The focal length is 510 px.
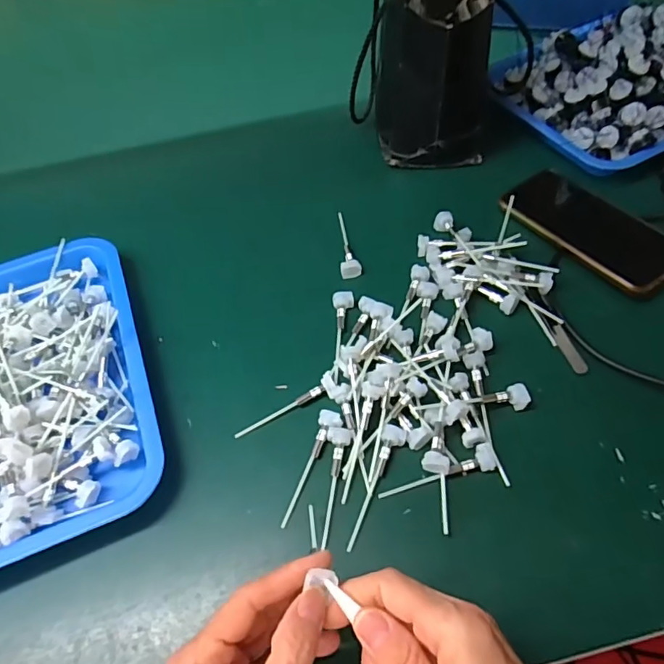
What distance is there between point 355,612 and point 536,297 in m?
0.306

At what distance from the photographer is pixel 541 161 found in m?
0.537

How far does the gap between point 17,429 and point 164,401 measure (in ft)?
0.345

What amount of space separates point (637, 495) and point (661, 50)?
1.513 ft

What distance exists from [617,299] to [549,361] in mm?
99

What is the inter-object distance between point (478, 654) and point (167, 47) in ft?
3.516

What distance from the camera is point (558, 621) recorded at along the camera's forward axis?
31.1 centimetres

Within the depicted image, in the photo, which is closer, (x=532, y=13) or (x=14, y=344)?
(x=14, y=344)

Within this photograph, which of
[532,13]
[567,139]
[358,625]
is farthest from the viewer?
[532,13]

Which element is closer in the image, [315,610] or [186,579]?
[315,610]

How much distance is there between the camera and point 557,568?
33.0 cm

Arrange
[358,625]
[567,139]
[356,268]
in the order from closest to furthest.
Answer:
1. [358,625]
2. [356,268]
3. [567,139]

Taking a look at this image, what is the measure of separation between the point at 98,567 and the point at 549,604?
300 millimetres

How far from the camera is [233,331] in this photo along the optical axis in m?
0.460

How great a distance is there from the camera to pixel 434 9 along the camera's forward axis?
60.6 cm

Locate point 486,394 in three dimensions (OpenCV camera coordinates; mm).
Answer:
(120, 49, 397)

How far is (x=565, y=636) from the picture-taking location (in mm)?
307

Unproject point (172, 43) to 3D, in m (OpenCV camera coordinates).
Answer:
(-0.299, -0.541, 0.960)

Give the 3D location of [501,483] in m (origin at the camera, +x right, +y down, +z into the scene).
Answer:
(0.121, 0.107, 0.362)

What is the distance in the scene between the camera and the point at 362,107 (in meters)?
0.594

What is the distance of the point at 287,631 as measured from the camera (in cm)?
23.9

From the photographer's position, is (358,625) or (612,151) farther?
(612,151)

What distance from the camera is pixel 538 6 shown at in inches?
26.88
